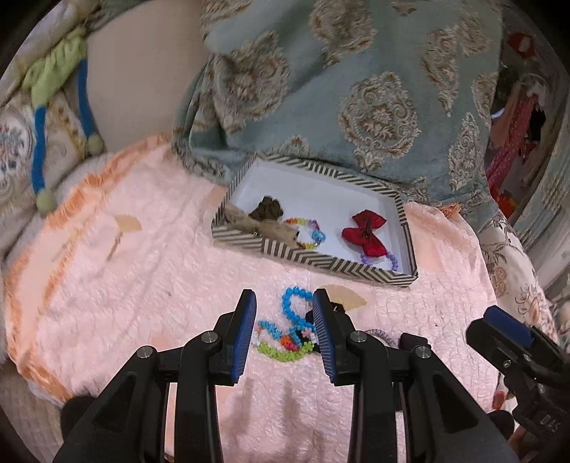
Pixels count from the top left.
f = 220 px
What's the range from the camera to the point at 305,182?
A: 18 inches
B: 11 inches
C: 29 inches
A: 18 inches
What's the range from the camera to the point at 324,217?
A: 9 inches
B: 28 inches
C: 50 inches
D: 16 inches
D: 16 inches
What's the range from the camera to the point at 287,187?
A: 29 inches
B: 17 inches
B: 17 inches
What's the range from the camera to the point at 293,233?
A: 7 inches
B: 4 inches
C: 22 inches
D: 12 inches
D: 12 inches
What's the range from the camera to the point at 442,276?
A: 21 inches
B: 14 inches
B: 14 inches
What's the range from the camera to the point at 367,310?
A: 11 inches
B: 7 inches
A: 11 inches
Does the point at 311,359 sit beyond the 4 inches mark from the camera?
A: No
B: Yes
B: Yes
